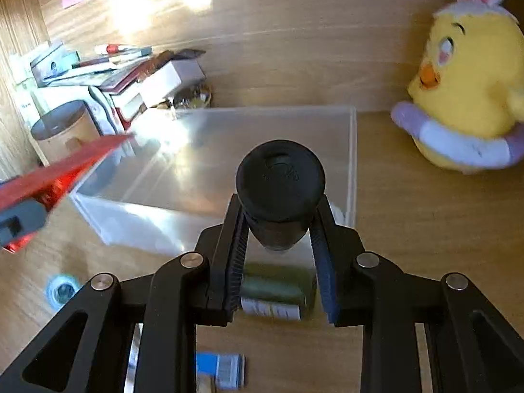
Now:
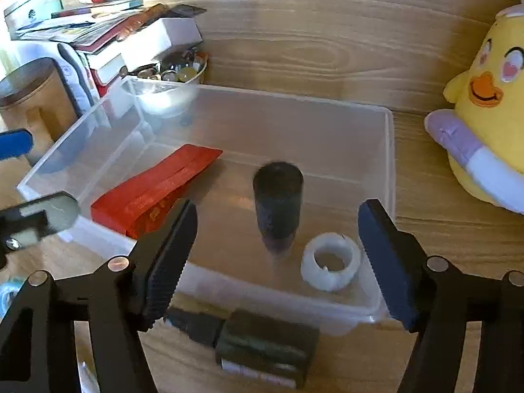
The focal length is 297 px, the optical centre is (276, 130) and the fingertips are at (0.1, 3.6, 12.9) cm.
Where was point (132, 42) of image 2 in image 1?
[148, 83]
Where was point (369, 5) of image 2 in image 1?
[333, 30]
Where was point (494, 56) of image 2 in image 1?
[432, 49]
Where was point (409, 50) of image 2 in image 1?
[371, 60]
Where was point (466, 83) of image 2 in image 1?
[417, 76]
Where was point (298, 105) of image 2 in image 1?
[283, 115]
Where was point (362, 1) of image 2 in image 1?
[327, 27]
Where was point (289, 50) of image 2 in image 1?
[275, 76]
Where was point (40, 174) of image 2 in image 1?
[80, 198]
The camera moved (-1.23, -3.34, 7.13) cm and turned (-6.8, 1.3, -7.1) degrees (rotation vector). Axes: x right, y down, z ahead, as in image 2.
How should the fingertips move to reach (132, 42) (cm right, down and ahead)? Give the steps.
In image 1: (148, 83)
Lens distortion: too large to triangulate
Estimated depth ≈ 29.5 cm
Right of the camera ≈ -16.2 cm
Down from the camera ≈ -9.9 cm
Offset = (right, down, depth) − fingertips = (-16.2, -9.9, 29.5) − (0.1, 3.6, 12.9) = (-16.3, -13.5, 16.6) cm
Between the fingers? no
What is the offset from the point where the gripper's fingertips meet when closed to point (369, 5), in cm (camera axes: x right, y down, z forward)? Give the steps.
In image 1: (333, 30)
Lens distortion: too large to triangulate
Estimated depth ≈ 28.0 cm
Right of the camera ≈ 9.8 cm
Down from the camera ≈ -13.1 cm
Offset = (right, down, depth) − fingertips = (9.8, -13.1, 28.0) − (0.1, 3.6, 12.9) = (9.7, -16.7, 15.1) cm
Between the fingers? no
